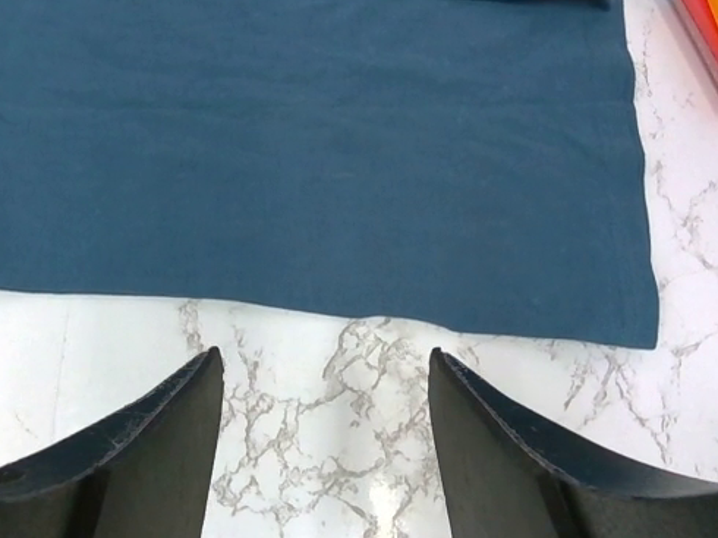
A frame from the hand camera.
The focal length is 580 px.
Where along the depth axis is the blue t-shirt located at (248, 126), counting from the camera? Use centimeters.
31.0 cm
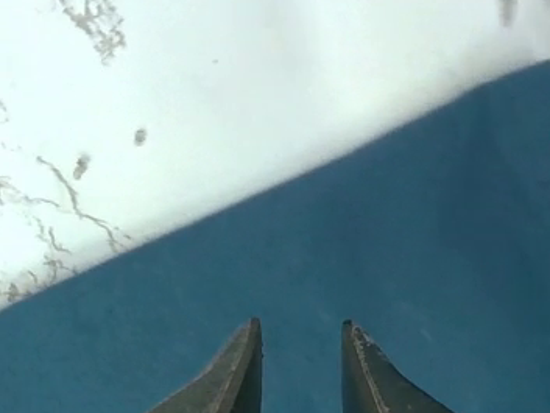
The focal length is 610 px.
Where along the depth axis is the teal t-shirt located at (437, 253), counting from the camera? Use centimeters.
21.0 cm
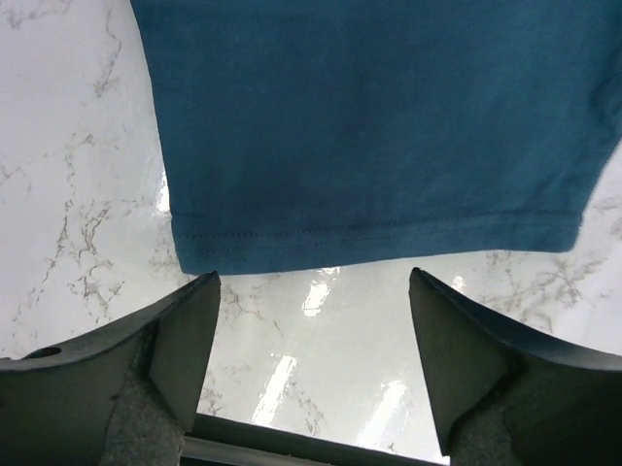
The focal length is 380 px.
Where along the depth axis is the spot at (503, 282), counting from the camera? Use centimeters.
18.6 cm
